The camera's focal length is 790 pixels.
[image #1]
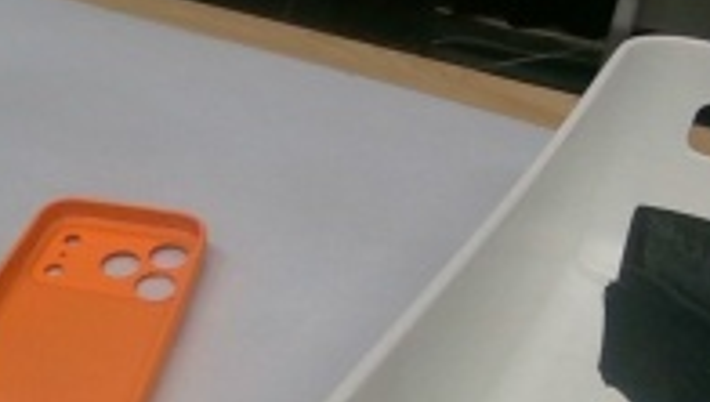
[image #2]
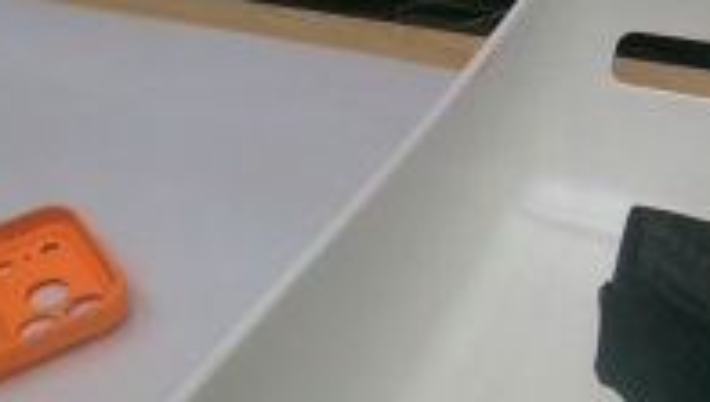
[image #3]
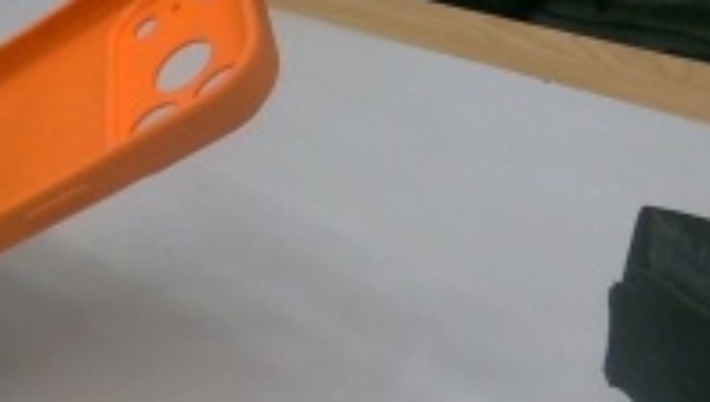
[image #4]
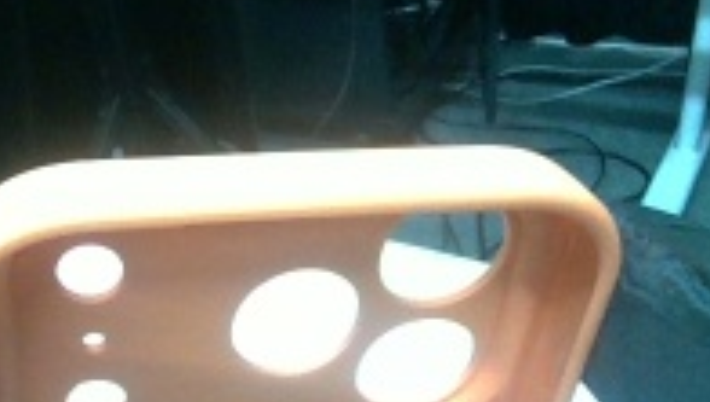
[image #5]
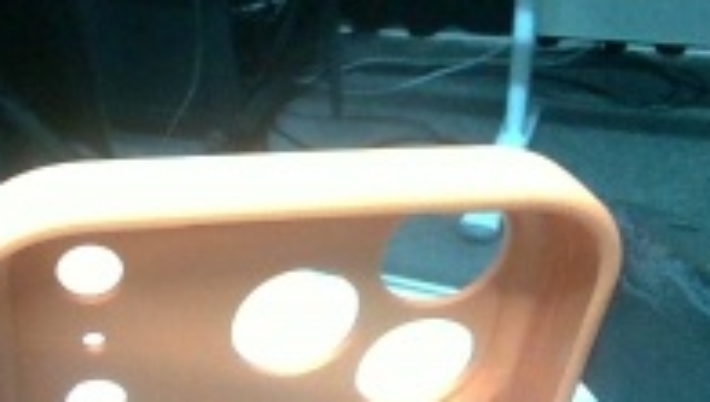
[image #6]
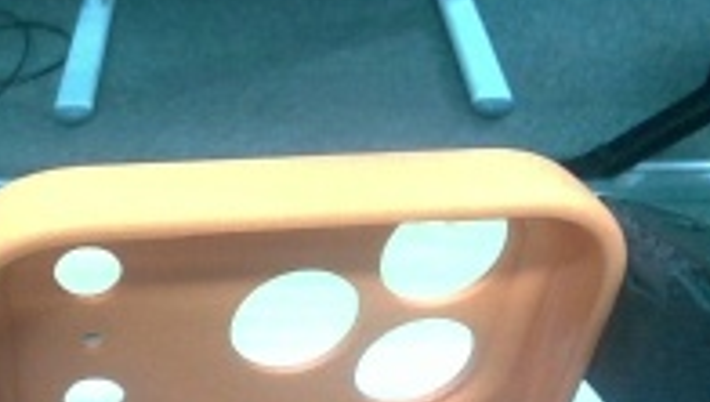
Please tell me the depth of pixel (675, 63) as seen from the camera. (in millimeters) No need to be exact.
1647
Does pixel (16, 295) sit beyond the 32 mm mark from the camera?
yes
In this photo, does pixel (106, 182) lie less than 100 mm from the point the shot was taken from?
yes
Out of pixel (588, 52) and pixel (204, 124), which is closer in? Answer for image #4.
pixel (204, 124)
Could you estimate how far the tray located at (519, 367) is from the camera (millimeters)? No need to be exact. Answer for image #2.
270
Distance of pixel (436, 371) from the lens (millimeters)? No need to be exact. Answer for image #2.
265
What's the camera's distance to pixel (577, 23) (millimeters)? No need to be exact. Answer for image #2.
312
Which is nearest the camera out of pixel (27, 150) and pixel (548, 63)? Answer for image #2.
pixel (548, 63)
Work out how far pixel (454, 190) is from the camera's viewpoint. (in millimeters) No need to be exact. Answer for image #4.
80
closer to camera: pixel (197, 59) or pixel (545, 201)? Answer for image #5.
pixel (545, 201)
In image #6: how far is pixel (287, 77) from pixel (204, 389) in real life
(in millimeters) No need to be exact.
1442
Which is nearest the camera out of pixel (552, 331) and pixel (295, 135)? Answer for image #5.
pixel (552, 331)
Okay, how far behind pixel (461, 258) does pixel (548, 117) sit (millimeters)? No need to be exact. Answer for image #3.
83
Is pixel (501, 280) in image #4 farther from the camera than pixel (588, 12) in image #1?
no
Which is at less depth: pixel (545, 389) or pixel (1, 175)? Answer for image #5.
pixel (545, 389)
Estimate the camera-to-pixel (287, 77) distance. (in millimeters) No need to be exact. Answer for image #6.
1505
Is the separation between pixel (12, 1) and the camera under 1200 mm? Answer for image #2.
yes
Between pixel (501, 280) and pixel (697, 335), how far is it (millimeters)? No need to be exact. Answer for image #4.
19
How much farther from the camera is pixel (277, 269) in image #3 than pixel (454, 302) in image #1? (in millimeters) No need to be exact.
137
